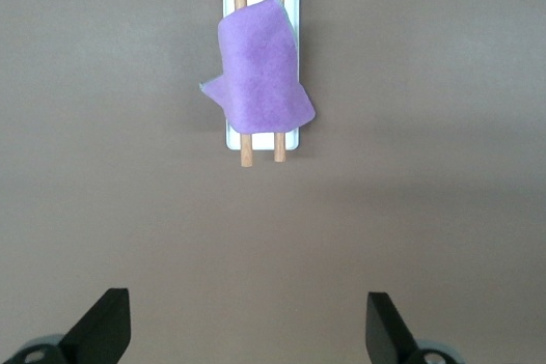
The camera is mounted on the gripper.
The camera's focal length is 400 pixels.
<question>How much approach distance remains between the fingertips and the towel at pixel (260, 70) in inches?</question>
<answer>11.7 inches</answer>
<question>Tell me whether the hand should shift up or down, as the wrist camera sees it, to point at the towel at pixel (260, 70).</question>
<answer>up</answer>
